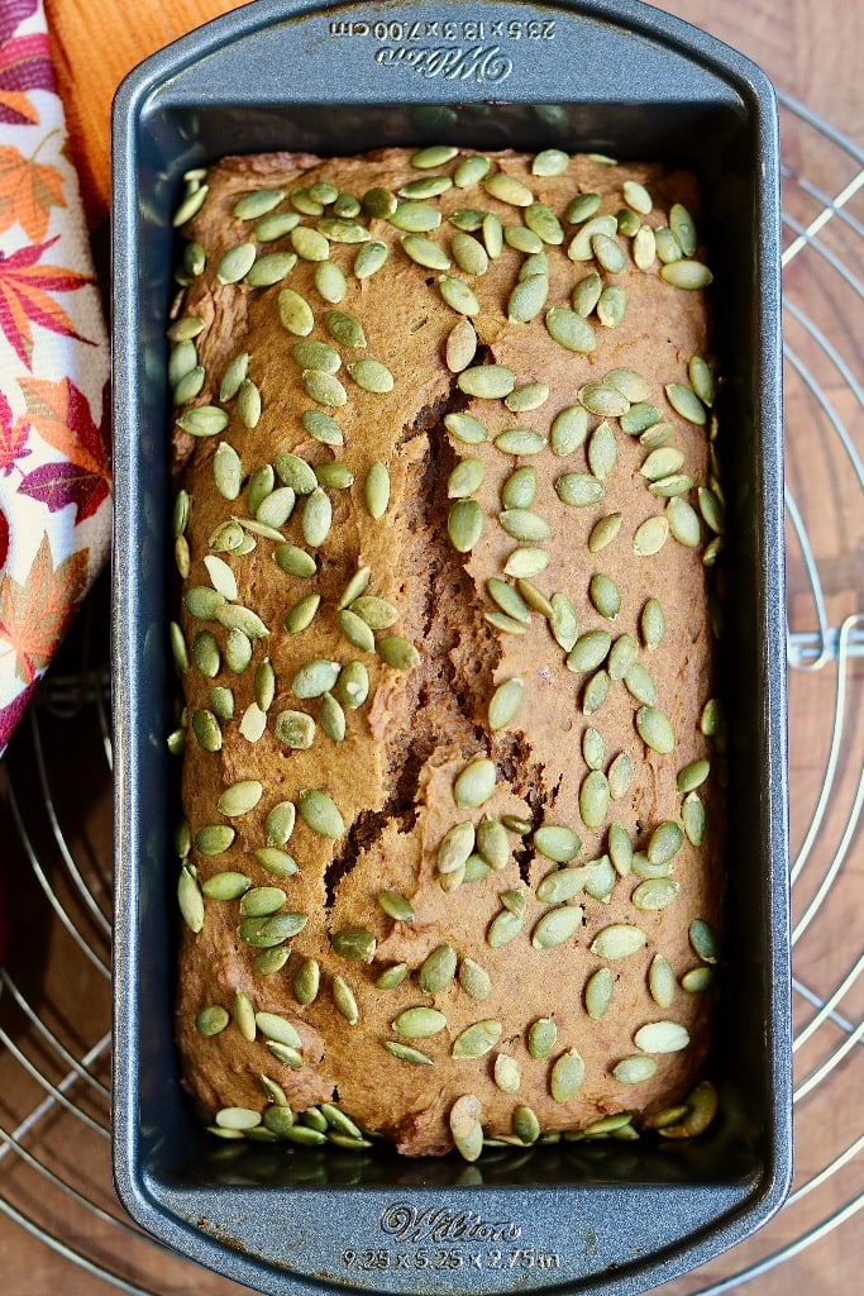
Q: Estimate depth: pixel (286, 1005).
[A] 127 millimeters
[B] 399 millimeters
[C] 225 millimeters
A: [B] 399 millimeters
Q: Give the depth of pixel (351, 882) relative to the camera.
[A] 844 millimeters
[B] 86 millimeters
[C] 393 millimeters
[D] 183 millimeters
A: [C] 393 millimeters
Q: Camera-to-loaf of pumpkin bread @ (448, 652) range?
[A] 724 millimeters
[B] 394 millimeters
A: [B] 394 millimeters
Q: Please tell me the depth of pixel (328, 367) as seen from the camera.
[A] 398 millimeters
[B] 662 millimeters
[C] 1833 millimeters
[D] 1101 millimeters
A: [A] 398 millimeters
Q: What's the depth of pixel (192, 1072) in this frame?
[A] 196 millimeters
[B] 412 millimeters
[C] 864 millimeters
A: [B] 412 millimeters
